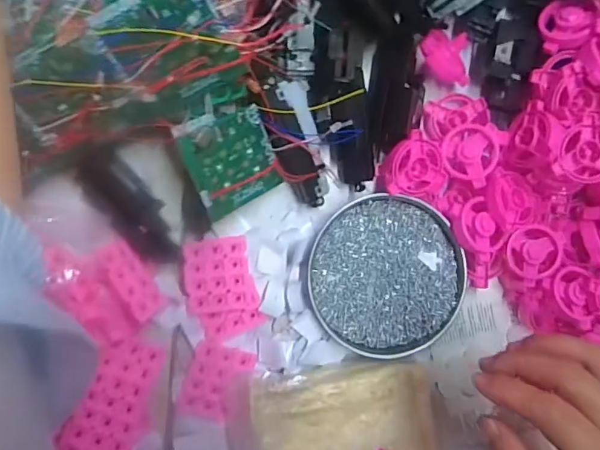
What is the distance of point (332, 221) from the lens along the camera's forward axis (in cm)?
40.4

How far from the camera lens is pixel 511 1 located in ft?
1.353

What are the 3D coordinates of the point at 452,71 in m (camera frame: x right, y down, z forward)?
(0.131, -0.132, 0.397)

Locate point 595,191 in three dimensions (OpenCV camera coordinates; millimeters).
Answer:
(259, -29, 399)

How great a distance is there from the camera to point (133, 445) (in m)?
0.364

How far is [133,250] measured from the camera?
14.41 inches

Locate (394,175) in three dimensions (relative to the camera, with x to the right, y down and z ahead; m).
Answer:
(0.079, -0.041, 0.386)

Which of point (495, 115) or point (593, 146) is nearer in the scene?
point (593, 146)

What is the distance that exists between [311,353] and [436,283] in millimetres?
124

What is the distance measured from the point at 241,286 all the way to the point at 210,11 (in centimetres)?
20.5

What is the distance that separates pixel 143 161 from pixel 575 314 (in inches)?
15.14

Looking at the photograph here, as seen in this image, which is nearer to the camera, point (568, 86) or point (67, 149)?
point (67, 149)

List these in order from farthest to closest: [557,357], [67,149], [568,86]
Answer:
1. [568,86]
2. [67,149]
3. [557,357]

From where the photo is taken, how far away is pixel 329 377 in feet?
1.299

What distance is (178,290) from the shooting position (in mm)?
380

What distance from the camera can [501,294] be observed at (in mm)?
428

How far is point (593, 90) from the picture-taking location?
36.9 centimetres

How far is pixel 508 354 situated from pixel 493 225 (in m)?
0.141

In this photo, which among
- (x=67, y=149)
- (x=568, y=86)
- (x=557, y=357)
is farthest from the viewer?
(x=568, y=86)

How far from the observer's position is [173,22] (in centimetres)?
29.9

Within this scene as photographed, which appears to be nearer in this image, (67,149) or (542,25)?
(67,149)

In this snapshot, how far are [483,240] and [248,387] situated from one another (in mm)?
232

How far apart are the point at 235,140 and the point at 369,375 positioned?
22.3 centimetres
